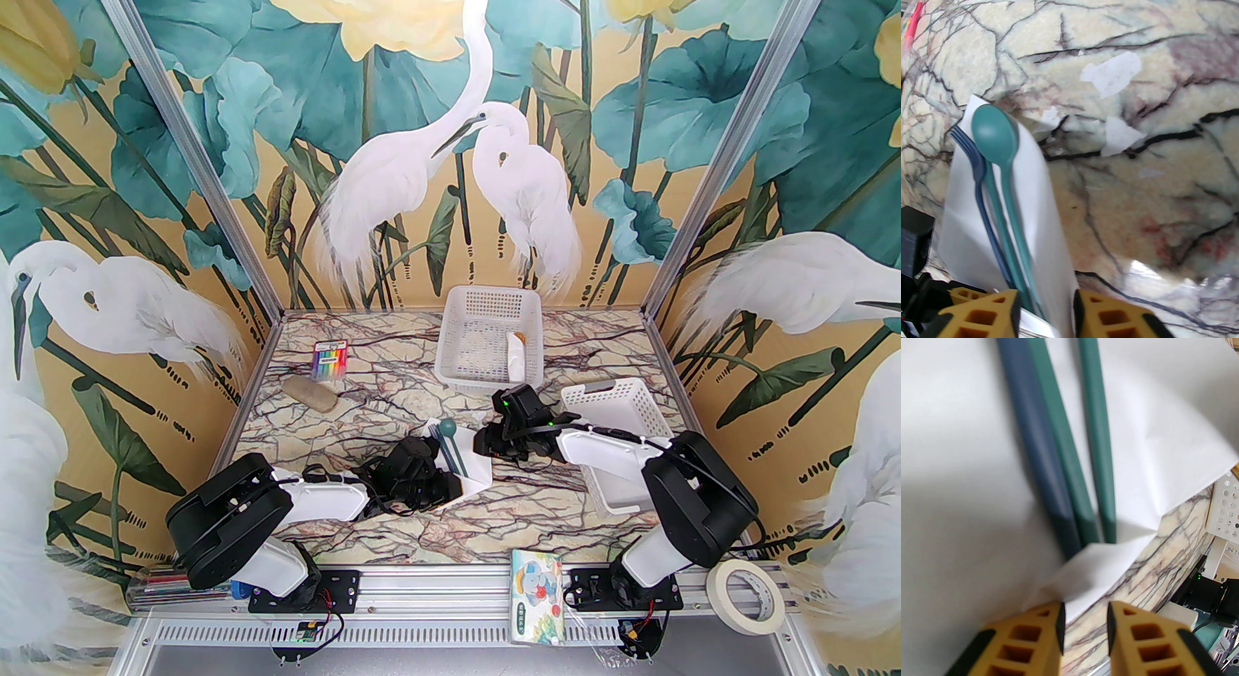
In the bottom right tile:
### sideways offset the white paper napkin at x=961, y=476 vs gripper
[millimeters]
27 millimeters to the left

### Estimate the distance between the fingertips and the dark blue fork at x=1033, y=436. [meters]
About 0.073 meters

